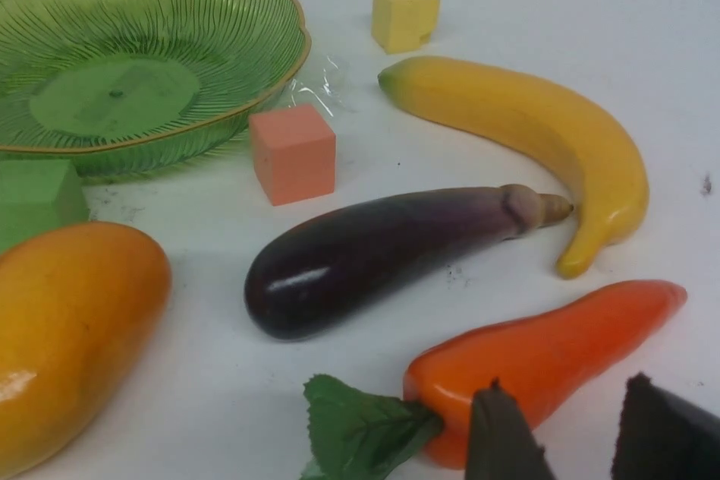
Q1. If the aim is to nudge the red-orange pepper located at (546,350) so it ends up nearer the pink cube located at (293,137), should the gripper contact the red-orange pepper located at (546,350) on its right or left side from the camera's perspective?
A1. right

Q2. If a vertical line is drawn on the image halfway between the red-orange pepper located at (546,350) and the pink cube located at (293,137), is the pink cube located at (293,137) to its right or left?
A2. left

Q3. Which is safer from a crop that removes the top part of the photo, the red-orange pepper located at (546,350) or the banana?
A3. the red-orange pepper

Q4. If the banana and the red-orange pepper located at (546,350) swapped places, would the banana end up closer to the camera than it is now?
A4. yes

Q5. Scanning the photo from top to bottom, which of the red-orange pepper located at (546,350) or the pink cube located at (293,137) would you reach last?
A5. the red-orange pepper

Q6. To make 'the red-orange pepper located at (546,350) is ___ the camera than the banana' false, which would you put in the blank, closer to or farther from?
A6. farther from

